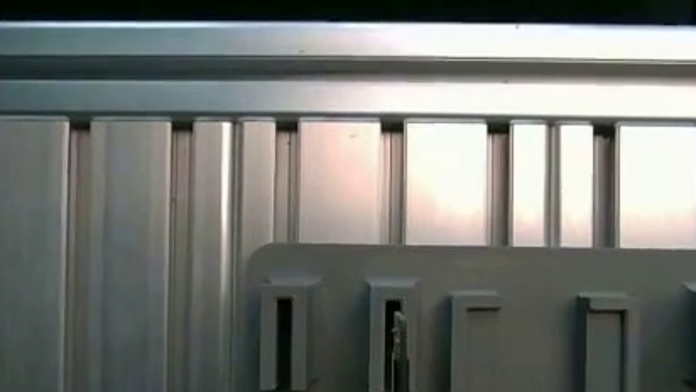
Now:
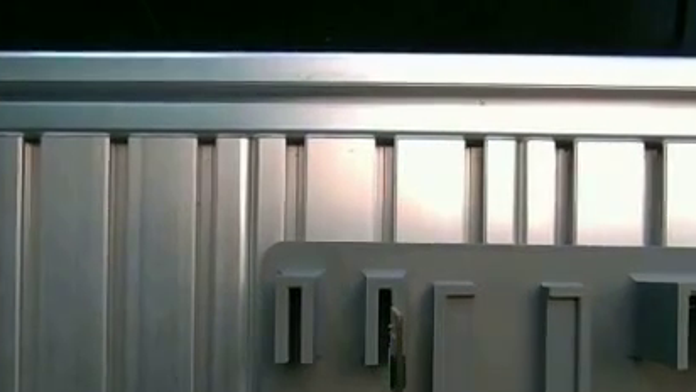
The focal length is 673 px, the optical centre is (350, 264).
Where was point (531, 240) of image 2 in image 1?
[565, 242]
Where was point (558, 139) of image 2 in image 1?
[597, 123]
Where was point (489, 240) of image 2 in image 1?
[515, 243]
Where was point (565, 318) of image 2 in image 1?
[608, 335]
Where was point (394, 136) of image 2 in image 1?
[403, 119]
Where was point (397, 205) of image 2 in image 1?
[407, 201]
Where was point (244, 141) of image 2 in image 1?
[226, 125]
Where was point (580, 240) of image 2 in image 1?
[623, 243]
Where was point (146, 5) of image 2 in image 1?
[142, 2]
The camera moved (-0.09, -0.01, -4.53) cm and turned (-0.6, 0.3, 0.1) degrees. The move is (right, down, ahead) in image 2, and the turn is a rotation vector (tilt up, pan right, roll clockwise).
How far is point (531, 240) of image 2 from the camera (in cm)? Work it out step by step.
Same point in image 1: (565, 242)
Lens distortion: small
Corrected for the turn = (565, 242) rotated by (0.6, -0.3, -0.1) degrees = (561, 235)
Shift in x = 561 − 531 = 30 px
Pixels from centre = 561 − 350 = 211 px
Depth = (focal length × move right − pixels from centre × move ahead) / shift = (673 × (-0.09) − 211 × (-4.53)) / 30 = (-60.57 − (-955.83)) / 30 = 895.26 / 30 = 29.8 cm
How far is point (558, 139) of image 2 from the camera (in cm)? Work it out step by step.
Same point in image 1: (597, 123)
Lens distortion: small
Corrected for the turn = (597, 123) rotated by (0.6, -0.3, -0.1) degrees = (593, 115)
Shift in x = 593 − 558 = 35 px
Pixels from centre = 593 − 350 = 243 px
Depth = (focal length × move right − pixels from centre × move ahead) / shift = (673 × (-0.09) − 243 × (-4.53)) / 35 = (-60.57 − (-1100.79)) / 35 = 1040.22 / 35 = 29.7 cm
